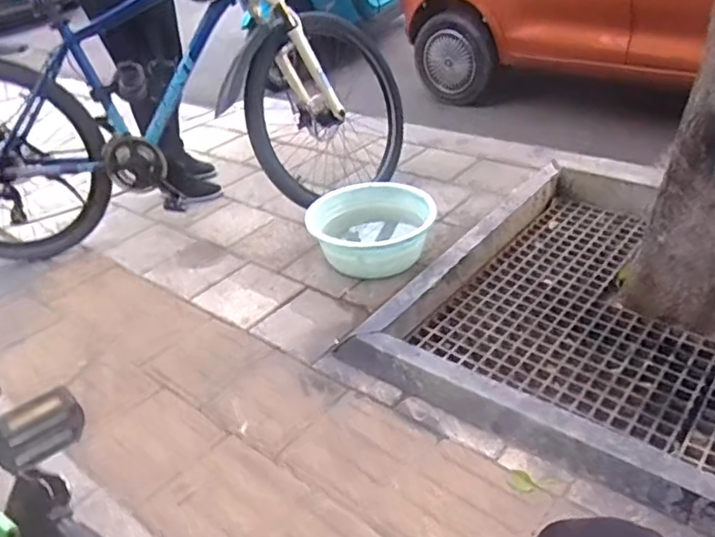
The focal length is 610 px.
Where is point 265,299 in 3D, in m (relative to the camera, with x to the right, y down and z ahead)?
(-0.259, 0.088, 1.698)

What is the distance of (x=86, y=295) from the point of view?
5.881 feet

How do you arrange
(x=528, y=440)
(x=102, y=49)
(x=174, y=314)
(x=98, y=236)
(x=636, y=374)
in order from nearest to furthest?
(x=528, y=440)
(x=636, y=374)
(x=174, y=314)
(x=102, y=49)
(x=98, y=236)

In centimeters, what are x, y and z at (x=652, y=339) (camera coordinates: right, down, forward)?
(73.2, 17.5, 149.9)

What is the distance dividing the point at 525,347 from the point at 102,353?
107.8cm

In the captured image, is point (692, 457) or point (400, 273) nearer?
point (692, 457)

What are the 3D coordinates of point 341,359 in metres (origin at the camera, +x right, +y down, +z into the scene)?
(-0.039, 0.220, 1.472)

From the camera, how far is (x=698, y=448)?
4.076 feet

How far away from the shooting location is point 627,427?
130.5 centimetres

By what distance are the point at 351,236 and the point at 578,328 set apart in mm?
957

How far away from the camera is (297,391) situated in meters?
1.387

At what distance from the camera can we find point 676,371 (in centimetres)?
141.5

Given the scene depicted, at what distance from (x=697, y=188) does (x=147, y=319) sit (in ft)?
4.547

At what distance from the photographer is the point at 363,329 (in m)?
1.523

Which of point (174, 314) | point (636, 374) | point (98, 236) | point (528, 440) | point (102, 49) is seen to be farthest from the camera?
point (98, 236)

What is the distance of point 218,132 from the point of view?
109.41 inches

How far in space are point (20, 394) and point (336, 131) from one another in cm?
115.8

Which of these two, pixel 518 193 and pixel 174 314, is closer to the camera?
pixel 174 314

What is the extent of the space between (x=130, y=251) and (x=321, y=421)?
39.89 inches

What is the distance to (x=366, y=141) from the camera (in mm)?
2100

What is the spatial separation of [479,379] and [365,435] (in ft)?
0.924

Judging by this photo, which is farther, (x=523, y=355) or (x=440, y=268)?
(x=440, y=268)

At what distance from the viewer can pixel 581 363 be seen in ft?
4.779
